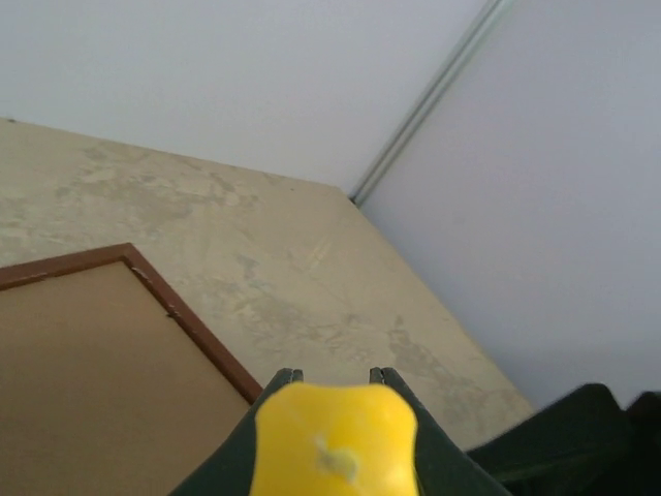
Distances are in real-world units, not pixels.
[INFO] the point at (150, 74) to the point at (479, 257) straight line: 612 mm.
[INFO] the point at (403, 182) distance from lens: 867 mm.
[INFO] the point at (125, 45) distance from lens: 461 mm.
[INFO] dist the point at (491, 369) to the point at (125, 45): 680 mm.
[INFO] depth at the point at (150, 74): 499 mm.
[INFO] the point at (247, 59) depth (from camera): 556 mm.
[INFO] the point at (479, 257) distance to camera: 756 mm.
